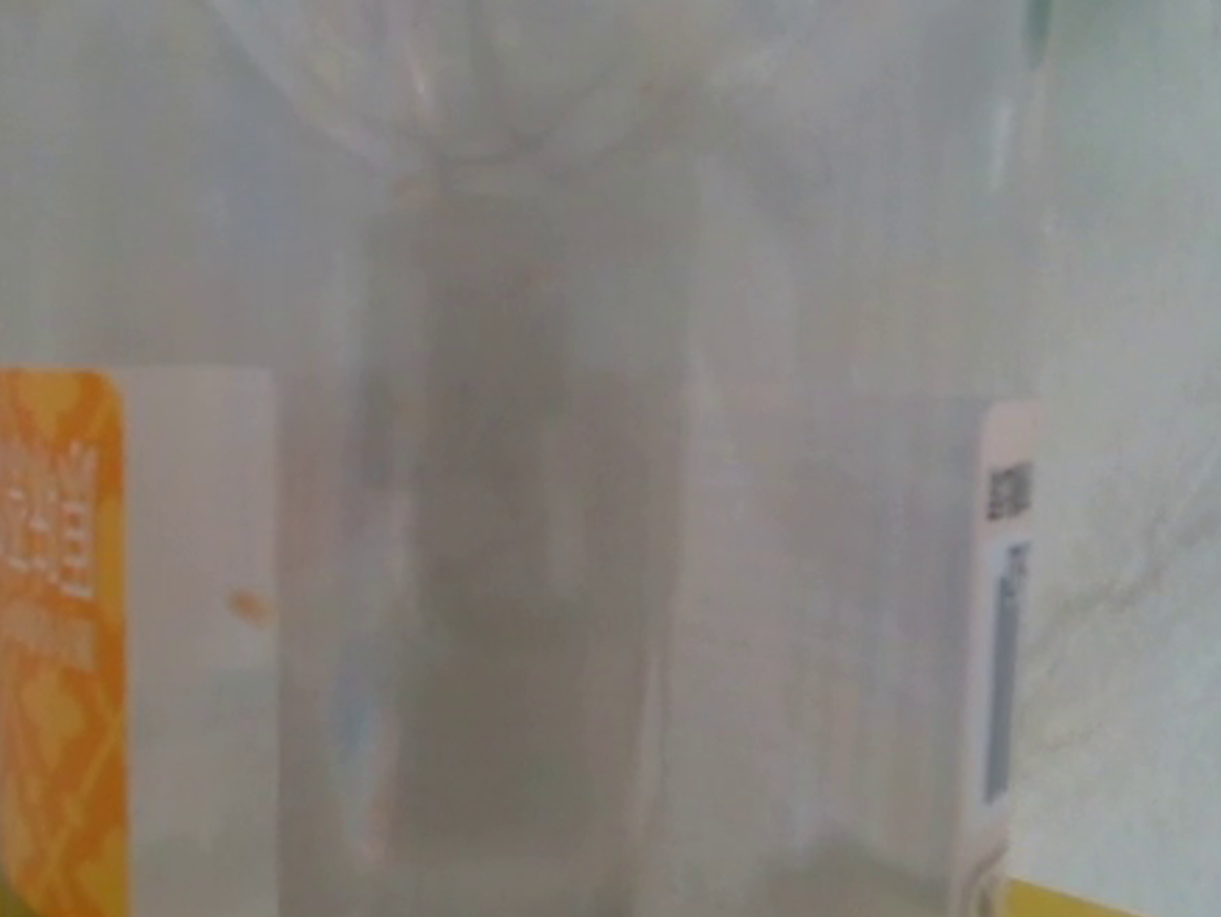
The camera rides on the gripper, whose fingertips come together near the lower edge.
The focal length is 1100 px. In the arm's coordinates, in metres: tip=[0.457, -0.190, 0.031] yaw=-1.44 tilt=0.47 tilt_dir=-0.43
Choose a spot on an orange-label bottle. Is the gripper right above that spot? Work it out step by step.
Orange-label bottle: pixel (480, 514)
Spot straight below the gripper: (451, 868)
Gap right in the image ≈ 0.002 m
Gap up in the image ≈ 0.033 m
Image right, in the arm's axes = (cos(yaw), sin(yaw)) = (cos(-1.44), sin(-1.44)) = (0.130, -0.991)
Image up, in the arm's axes = (-sin(yaw), cos(yaw)) = (0.991, 0.130)
Move = gap right × image right + gap up × image up = 0.002 × (0.130, -0.991) + 0.033 × (0.991, 0.130) = (0.033, 0.002) m
New position = tip + move = (0.457, -0.190) + (0.033, 0.002) = (0.490, -0.188) m
Length of the move = √(0.033² + 0.002²) = 0.033 m
Lined up (within 0.02 m)? 0.033 ≥ 0.02, so no
